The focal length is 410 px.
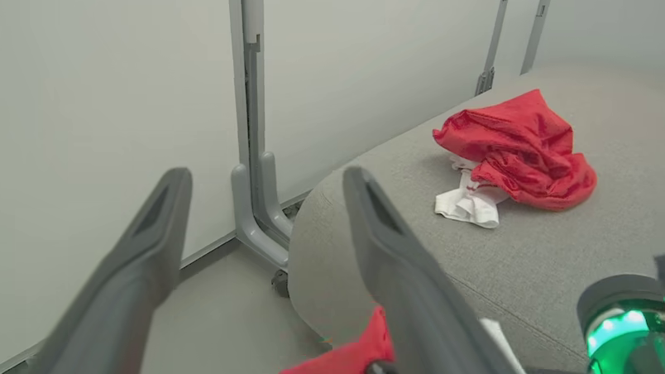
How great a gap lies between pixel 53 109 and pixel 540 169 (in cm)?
64.3

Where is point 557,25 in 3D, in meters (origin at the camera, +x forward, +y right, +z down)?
(1.359, 0.730, -0.528)

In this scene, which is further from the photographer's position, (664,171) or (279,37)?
(279,37)

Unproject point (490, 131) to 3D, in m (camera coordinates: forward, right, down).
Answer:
(0.541, 0.200, -0.073)

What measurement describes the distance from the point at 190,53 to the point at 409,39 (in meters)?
0.68

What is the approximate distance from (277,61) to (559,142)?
1.659ft

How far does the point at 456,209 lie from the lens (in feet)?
1.74

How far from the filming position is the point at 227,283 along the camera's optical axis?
882mm

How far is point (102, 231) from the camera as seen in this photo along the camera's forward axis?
0.65 metres

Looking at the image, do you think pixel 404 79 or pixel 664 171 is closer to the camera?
pixel 664 171

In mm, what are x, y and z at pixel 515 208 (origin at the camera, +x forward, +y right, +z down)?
(536, 225, 25)

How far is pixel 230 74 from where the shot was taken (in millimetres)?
722

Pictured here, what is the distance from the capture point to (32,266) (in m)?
0.58

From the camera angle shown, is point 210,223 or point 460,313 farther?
point 210,223

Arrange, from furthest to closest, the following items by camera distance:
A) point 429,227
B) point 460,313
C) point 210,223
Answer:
point 210,223 → point 429,227 → point 460,313

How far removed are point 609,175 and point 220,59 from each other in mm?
623

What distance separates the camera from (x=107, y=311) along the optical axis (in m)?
0.06

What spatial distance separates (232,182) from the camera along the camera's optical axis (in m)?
0.84

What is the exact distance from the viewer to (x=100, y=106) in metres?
0.56

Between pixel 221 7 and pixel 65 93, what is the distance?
29.0 centimetres

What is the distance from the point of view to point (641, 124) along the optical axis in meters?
0.75

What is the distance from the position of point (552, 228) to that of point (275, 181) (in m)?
0.59

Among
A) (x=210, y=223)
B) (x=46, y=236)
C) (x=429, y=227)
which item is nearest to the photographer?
(x=429, y=227)
